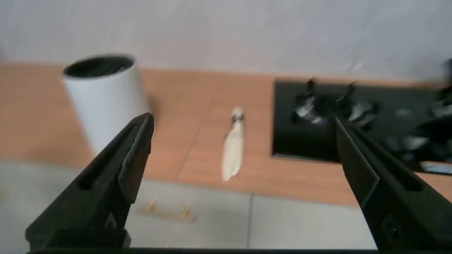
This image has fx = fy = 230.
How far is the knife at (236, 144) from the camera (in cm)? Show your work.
Actual size ~ 4.4 cm
Opposite edges: (224, 143), (244, 145)
Apparent size = sqrt((244 - 224)**2 + (145 - 143)**2) = 20 px
Distance from the camera = focal length * actual size / apparent size = 230 * 4.4 / 20 = 50.6 cm
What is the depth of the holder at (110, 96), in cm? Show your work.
Actual size ~ 13.8 cm
Opposite edges: (76, 111), (141, 84)
Apparent size = sqrt((141 - 76)**2 + (111 - 84)**2) = 70 px
Distance from the camera = focal length * actual size / apparent size = 230 * 13.8 / 70 = 45.3 cm
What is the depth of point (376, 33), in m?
0.79
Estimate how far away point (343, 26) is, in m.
0.79
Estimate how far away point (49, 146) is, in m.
0.55
